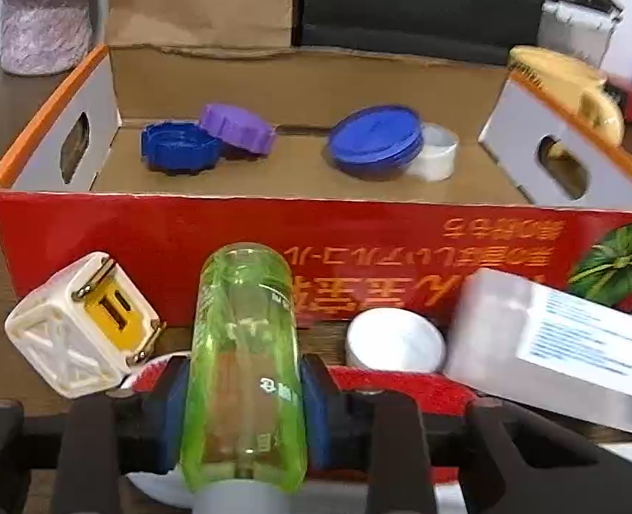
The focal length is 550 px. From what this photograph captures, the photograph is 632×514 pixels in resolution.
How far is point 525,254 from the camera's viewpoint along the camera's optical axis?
0.23 m

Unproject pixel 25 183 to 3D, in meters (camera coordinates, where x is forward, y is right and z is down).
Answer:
(0.212, -0.126, -0.032)

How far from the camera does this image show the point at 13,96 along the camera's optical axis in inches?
17.62

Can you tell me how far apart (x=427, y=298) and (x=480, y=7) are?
388mm

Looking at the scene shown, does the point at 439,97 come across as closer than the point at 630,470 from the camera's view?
No

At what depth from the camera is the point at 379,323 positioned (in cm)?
23.0

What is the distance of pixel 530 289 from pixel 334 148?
8.60 inches

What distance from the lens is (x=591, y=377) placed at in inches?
6.60

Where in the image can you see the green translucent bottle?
(244, 366)

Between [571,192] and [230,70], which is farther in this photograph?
[230,70]

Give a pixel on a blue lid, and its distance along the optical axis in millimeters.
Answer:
(376,144), 362 millimeters

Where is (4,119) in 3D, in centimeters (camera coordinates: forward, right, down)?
(40.2, -26.5, -11.8)

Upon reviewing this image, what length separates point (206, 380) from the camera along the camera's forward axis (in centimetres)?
13.1

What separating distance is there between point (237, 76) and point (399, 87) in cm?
12.7

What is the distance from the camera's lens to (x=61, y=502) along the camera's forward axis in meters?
0.06

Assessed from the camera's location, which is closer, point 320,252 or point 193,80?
point 320,252

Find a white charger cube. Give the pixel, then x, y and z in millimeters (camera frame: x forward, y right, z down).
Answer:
(81, 331), at (166, -76, 25)

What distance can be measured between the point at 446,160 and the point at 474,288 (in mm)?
204

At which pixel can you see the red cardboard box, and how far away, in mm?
(322, 228), 210 mm

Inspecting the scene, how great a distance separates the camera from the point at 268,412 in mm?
123

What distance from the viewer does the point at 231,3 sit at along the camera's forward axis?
1.663 ft
